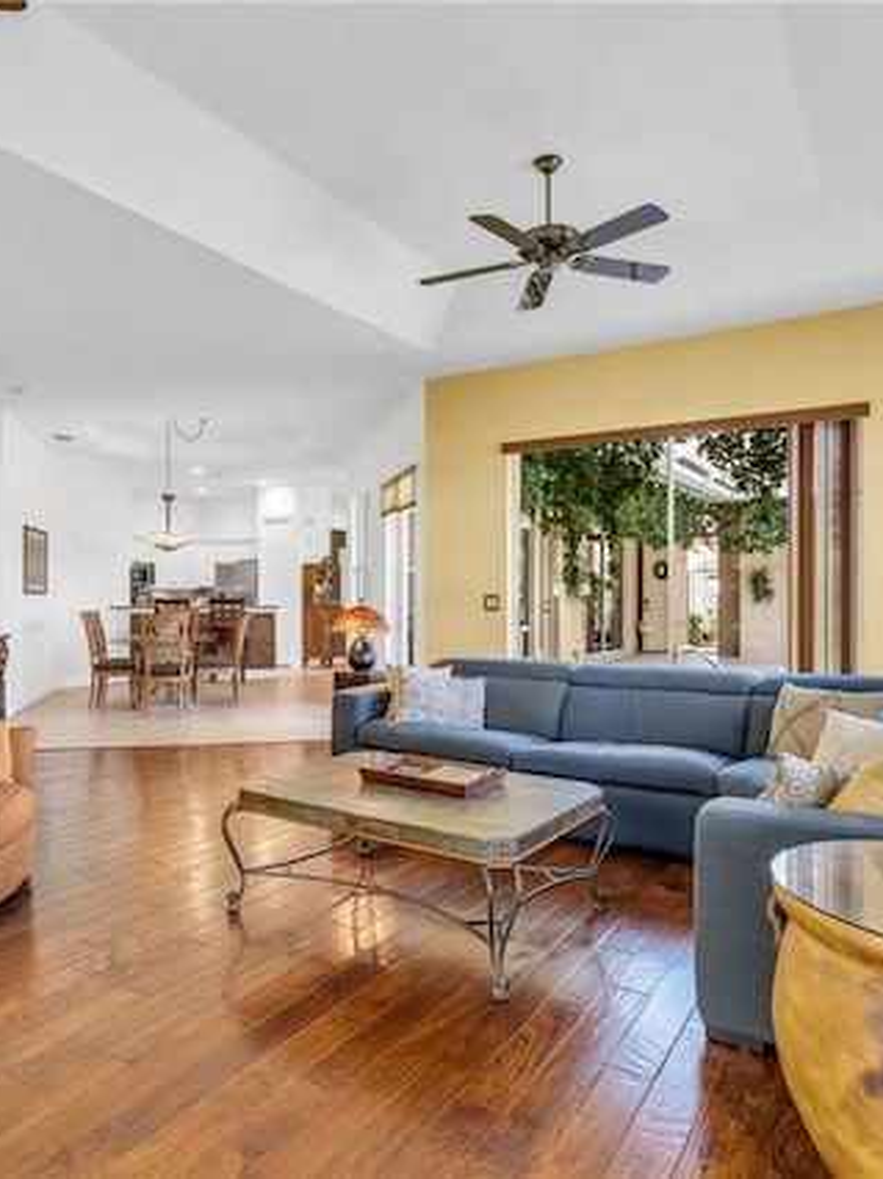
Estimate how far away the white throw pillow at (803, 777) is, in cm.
251.8
